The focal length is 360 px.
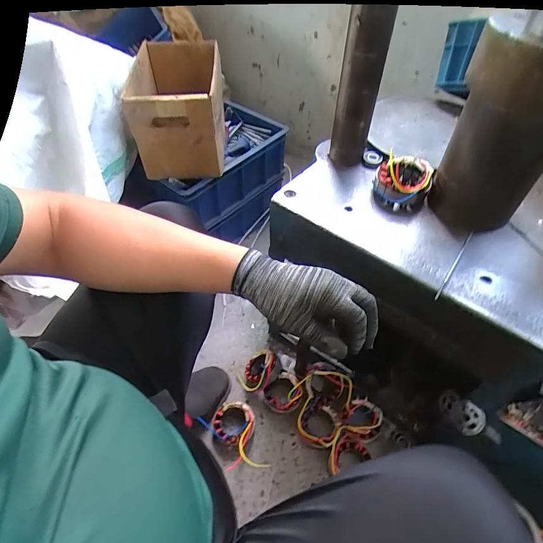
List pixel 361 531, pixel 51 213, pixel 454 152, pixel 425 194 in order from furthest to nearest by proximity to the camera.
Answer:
pixel 425 194 → pixel 454 152 → pixel 51 213 → pixel 361 531

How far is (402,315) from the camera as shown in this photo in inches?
22.48

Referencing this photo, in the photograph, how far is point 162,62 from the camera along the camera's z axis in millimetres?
982

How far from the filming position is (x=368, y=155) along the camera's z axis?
2.228ft

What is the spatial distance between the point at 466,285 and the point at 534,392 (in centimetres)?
17.1

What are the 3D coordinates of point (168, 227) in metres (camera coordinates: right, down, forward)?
(-0.124, -0.053, 0.436)

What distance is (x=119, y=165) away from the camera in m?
0.815

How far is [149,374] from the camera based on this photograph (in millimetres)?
467

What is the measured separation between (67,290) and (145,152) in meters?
0.349

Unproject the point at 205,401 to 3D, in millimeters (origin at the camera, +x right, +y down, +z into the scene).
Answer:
(-137, 271, 757)

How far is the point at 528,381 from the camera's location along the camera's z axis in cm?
48.8

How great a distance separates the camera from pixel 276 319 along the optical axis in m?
0.409

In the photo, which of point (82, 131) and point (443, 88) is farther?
point (443, 88)

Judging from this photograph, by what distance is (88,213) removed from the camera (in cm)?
41.3

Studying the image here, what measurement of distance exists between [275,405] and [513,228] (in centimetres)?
55.7

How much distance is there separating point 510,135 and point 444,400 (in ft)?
1.393

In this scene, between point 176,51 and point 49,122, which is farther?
point 176,51

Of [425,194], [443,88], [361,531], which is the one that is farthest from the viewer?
[443,88]

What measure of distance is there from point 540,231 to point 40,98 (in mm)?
923

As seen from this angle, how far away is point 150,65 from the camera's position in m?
0.977

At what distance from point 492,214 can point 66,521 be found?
0.618 metres

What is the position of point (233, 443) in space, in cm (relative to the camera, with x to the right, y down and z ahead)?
(-7.9, 35.8, 75.3)

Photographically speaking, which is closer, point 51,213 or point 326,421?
point 51,213
